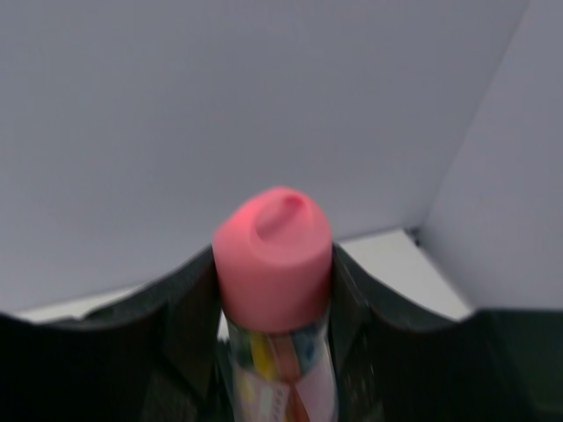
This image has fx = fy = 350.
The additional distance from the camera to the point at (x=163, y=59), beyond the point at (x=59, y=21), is 0.038m.
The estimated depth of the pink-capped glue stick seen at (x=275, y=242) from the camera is 0.117m.
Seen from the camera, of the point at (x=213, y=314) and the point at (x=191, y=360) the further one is the point at (x=213, y=314).
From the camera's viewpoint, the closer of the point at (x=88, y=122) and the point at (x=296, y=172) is the point at (x=88, y=122).
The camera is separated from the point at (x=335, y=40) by 0.305m.
